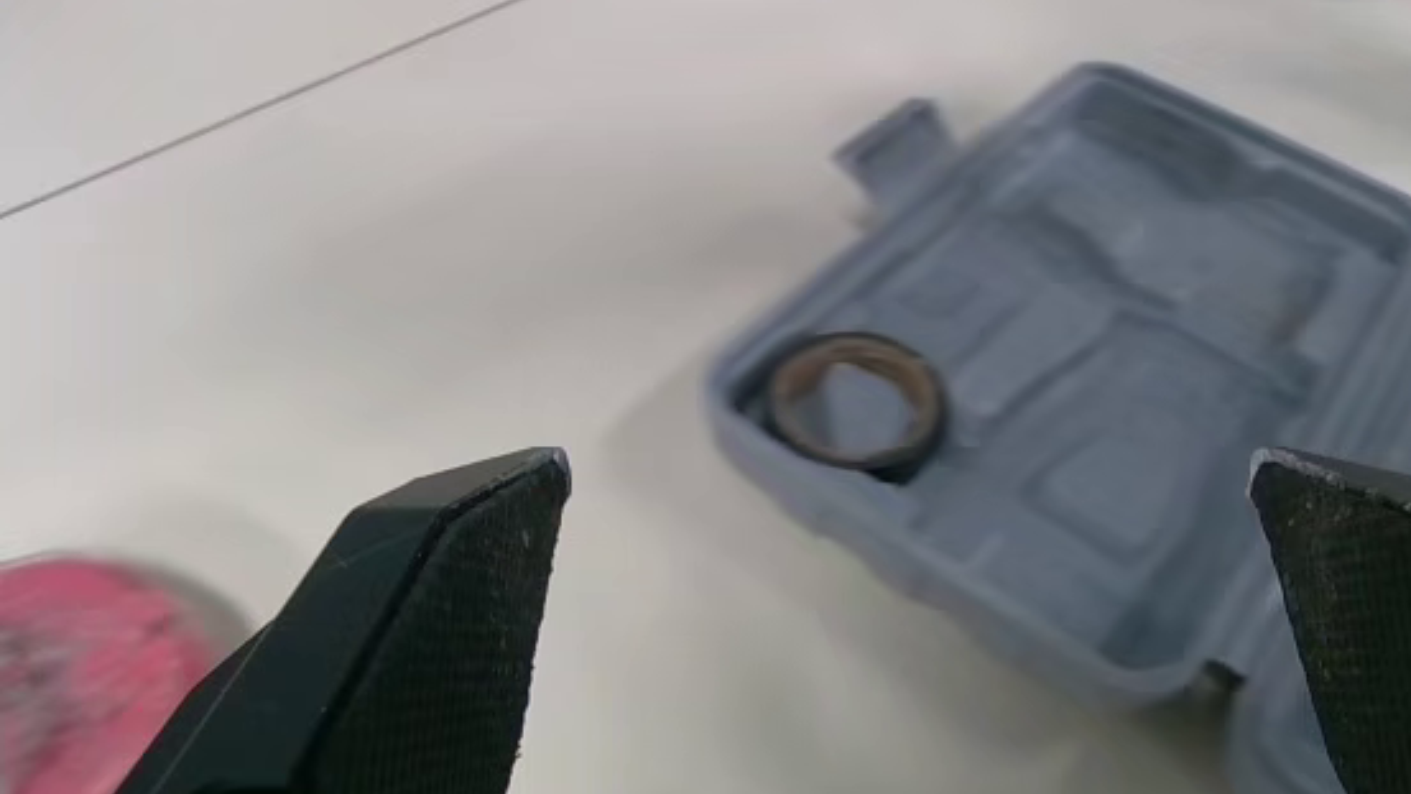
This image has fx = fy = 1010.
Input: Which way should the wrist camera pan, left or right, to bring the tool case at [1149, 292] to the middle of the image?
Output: right
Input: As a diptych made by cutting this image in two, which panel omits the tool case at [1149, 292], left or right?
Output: left
